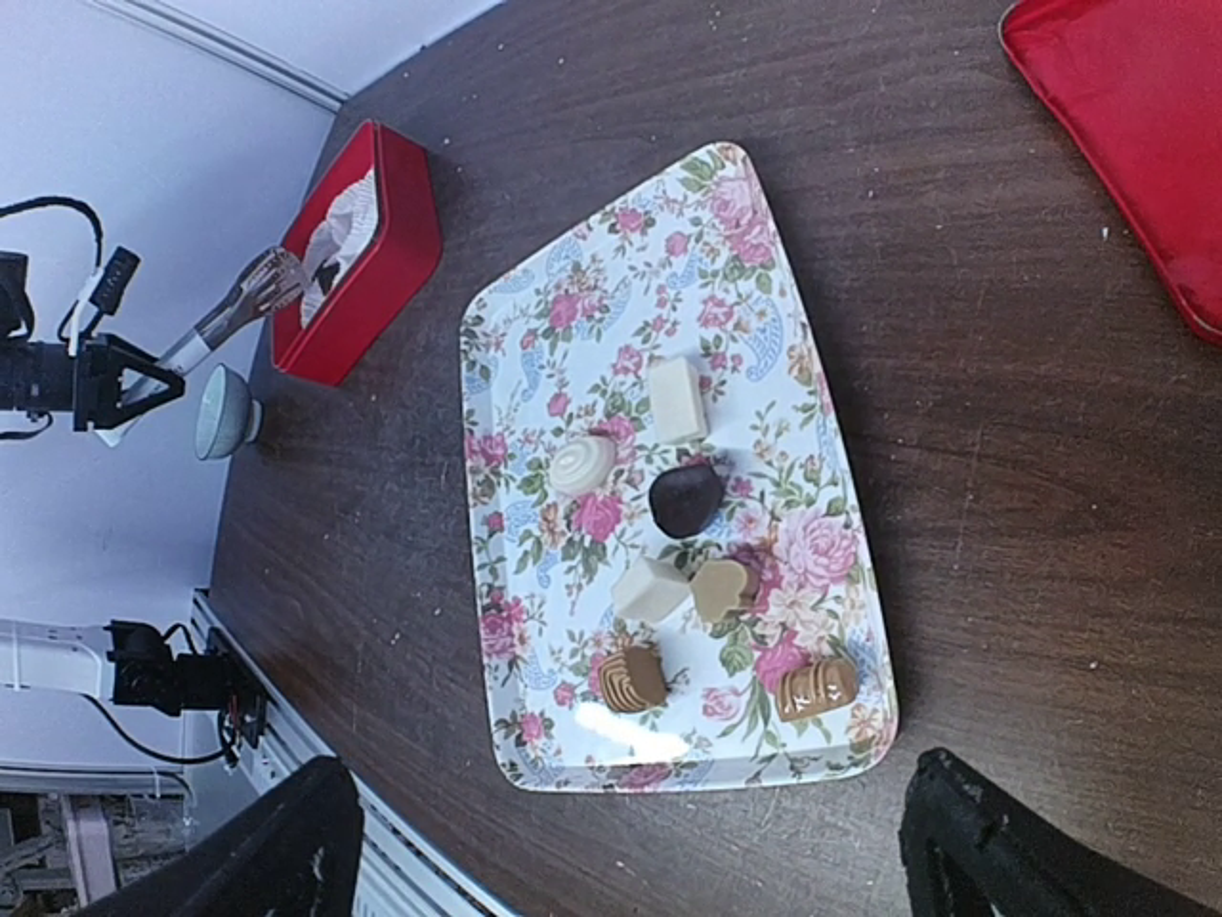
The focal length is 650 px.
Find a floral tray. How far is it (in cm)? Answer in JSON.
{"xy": [673, 272], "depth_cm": 32.0}
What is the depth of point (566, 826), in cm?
29.9
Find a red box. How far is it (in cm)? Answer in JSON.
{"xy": [319, 352], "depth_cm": 50.2}
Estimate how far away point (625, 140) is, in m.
0.370
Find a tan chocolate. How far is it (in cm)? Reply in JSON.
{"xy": [816, 688], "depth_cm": 21.6}
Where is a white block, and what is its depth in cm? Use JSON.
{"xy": [676, 405], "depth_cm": 28.3}
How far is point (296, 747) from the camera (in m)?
0.492
